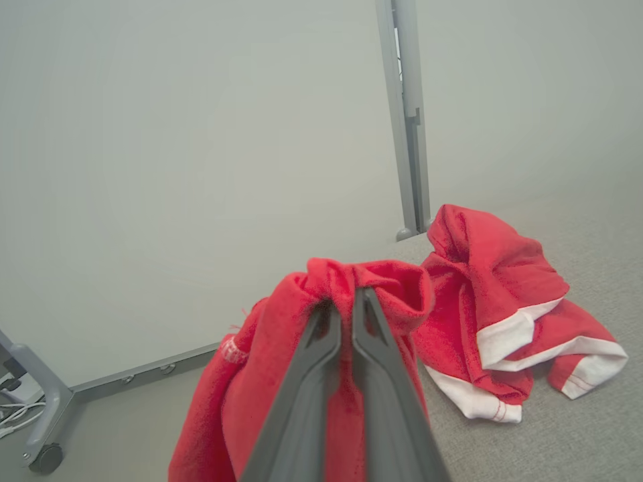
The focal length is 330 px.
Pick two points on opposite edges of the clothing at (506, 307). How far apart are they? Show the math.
True size ≈ 13.2 cm
Edges: (427, 370), (554, 270)
Size in the image = √((554 - 427)² + (370 - 270)²) = 162 px
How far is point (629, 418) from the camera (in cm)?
21.4
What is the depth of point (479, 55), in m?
0.661
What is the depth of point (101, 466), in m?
0.696
